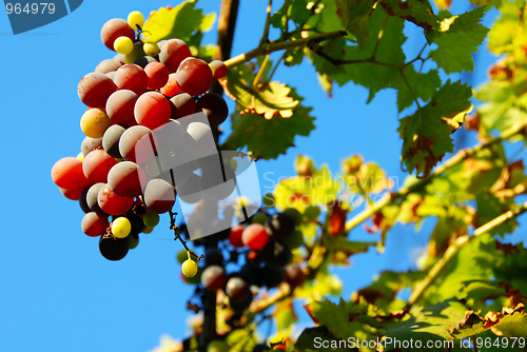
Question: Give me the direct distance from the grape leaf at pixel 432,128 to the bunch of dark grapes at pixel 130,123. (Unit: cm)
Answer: 18 centimetres

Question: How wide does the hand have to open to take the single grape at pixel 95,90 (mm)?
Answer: 17 millimetres

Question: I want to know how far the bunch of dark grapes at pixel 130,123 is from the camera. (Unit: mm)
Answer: 297 millimetres

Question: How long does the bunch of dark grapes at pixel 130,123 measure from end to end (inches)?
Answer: 4 inches

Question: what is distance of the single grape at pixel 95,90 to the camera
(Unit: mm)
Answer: 298 millimetres

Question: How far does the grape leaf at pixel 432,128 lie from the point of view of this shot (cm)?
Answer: 37 centimetres

